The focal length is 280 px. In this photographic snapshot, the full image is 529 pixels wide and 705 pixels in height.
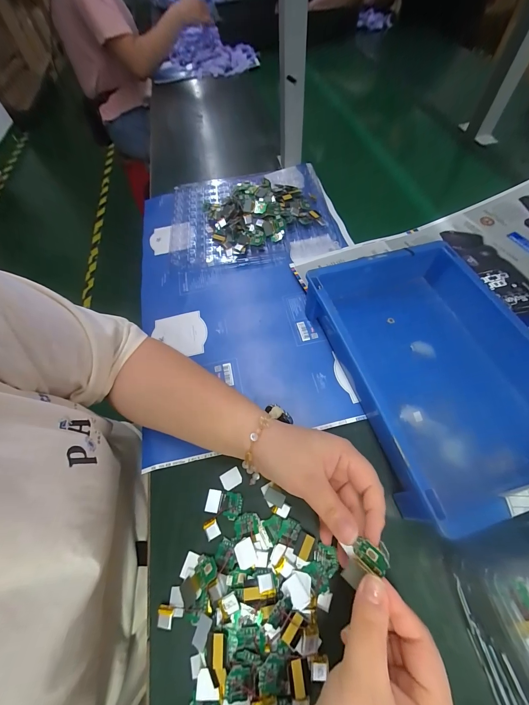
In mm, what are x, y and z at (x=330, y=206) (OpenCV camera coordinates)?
(130, -290, 548)

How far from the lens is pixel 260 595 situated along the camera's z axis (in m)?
0.243

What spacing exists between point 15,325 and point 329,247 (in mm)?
424

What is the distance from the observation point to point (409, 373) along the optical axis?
34.0 centimetres

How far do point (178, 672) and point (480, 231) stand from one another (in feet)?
2.398

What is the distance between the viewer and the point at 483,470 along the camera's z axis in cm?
27.5

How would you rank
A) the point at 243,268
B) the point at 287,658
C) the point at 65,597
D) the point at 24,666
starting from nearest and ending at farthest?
the point at 24,666 → the point at 65,597 → the point at 287,658 → the point at 243,268

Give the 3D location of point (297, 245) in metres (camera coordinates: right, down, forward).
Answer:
(0.057, -0.186, 0.481)

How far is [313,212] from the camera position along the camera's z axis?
49.8 centimetres

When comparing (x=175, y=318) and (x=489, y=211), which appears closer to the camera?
(x=175, y=318)

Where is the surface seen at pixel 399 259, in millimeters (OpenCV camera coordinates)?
(185, -127, 379)

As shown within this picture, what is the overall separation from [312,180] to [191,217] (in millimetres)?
258

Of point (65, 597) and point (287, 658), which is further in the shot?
point (287, 658)

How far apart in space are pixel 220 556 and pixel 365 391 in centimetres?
23.6

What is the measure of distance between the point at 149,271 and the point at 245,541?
425mm

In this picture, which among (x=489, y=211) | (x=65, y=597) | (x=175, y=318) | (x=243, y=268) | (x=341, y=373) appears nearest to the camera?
(x=65, y=597)

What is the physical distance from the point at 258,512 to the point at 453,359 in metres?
0.299

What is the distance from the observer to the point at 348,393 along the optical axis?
0.341m

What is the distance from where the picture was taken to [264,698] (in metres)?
0.218

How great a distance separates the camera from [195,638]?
0.791 ft

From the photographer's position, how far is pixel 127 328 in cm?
32.2

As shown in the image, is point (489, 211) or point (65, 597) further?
point (489, 211)

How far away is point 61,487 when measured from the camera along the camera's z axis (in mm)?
207
